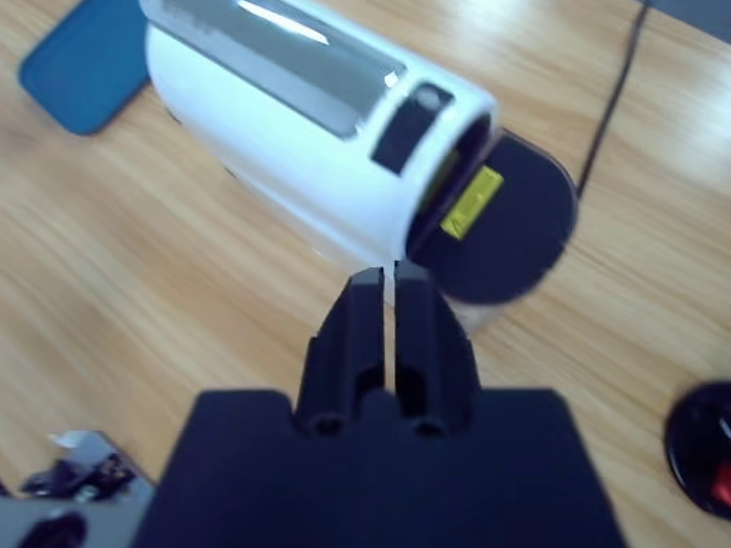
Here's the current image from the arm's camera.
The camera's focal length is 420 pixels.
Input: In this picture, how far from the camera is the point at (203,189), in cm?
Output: 47.1 centimeters
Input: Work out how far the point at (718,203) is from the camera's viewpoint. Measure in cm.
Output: 38.2 centimeters
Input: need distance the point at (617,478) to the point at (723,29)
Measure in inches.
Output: 61.7 inches
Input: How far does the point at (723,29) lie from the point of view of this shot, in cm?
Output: 125.6 centimeters
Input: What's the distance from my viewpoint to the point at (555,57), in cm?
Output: 44.6 centimeters
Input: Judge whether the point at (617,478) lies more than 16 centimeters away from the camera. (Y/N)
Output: Y
